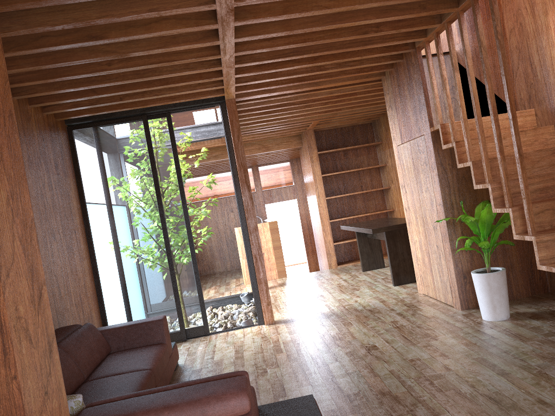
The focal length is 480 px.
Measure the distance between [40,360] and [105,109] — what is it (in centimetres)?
347

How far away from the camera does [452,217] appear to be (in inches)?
163

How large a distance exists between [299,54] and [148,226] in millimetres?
2233

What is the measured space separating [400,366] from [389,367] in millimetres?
70

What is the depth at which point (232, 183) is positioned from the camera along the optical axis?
10258 millimetres

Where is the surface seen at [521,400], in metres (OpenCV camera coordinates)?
(1.17, 0.94, 2.39)

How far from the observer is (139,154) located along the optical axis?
474 cm

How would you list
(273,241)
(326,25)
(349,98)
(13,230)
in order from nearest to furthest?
(13,230), (326,25), (349,98), (273,241)

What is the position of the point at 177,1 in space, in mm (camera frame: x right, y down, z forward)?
(-579, -1122, 2580)

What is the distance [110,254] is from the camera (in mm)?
4708

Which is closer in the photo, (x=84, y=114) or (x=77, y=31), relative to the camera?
(x=77, y=31)

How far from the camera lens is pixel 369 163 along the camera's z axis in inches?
328

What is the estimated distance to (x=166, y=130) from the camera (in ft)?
15.8

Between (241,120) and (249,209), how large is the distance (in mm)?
1774

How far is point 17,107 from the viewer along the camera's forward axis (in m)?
3.60

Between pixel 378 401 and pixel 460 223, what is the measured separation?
2.02 m

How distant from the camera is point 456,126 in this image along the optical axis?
3.93m

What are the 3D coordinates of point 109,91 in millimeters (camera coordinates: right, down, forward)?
(-1424, -965, 3895)

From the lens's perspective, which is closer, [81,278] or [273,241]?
[81,278]

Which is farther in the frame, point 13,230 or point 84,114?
point 84,114

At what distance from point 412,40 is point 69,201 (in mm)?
3293

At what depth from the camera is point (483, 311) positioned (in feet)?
12.3

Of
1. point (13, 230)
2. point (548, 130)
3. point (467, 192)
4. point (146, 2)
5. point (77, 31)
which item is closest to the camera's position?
point (13, 230)
